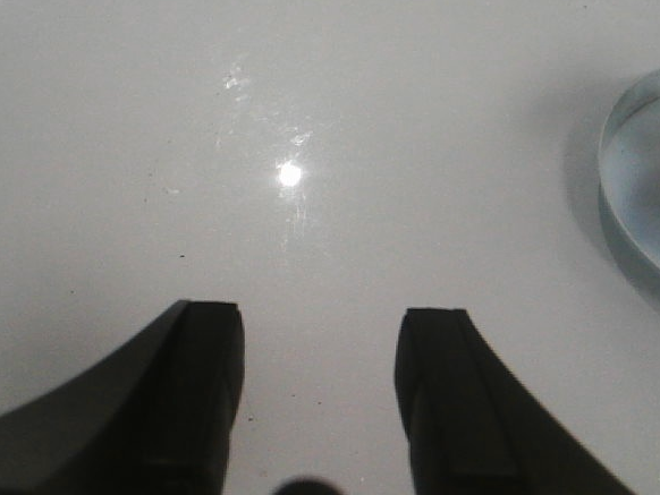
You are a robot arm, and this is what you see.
- Depth reading at the plate at x=628, y=196?
- 14.2in
- Depth reading at point x=28, y=281?
- 14.4in
- Depth reading at point x=279, y=414?
- 12.8in
